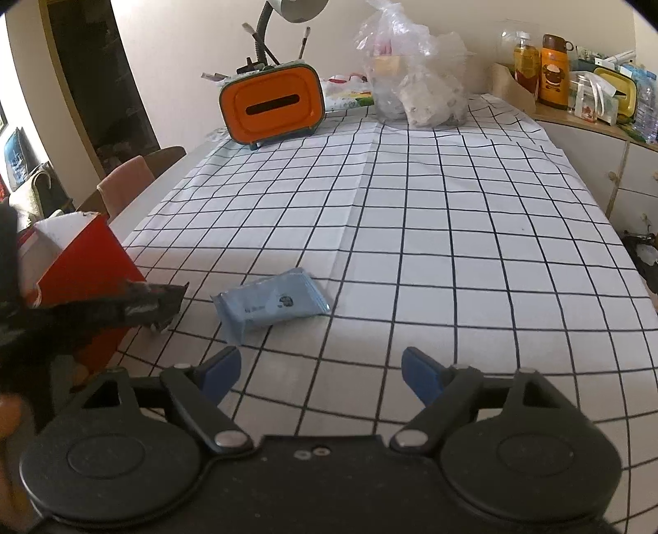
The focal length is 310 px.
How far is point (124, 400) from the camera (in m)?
0.063
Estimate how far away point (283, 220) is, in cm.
34.4
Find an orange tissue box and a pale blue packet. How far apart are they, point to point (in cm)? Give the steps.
Orange tissue box: pixel (271, 107), depth ≈ 49.1 cm
Pale blue packet: pixel (273, 305), depth ≈ 22.9 cm
Difference in the image plane ≈ 34.0 cm
Depth difference = 49.1 − 22.9 = 26.2 cm
Distance = √(difference in the image plane² + depth difference²) = √(34.0² + 26.2²) = 42.9 cm
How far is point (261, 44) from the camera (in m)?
0.621
